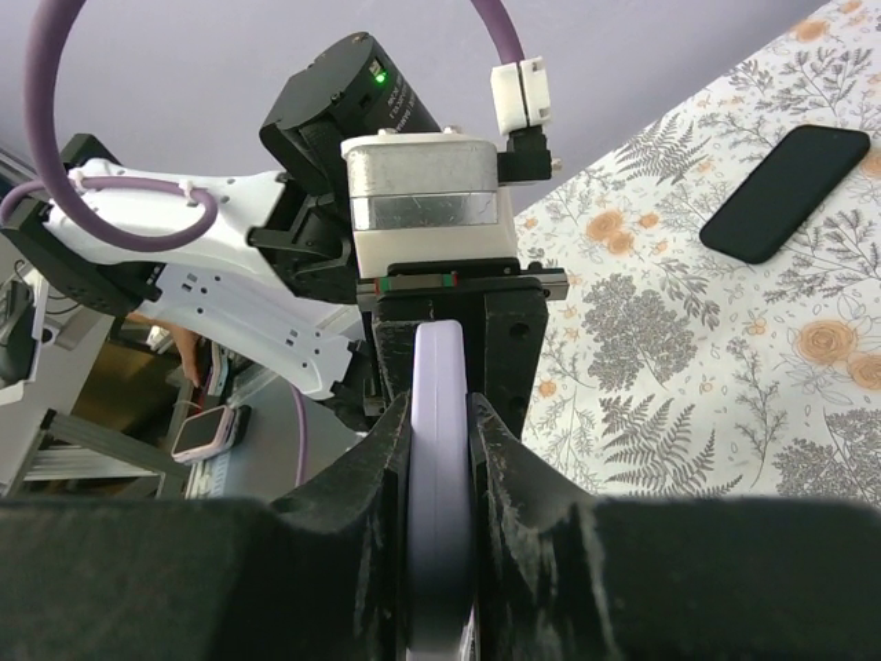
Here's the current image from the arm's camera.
**The black phone length? Round it. Reply in plain English.**
My estimate is 15 cm.

**What's the distance to the black phone from the camera position? Round it. Reply in plain English.**
Roughly 51 cm from the viewpoint.

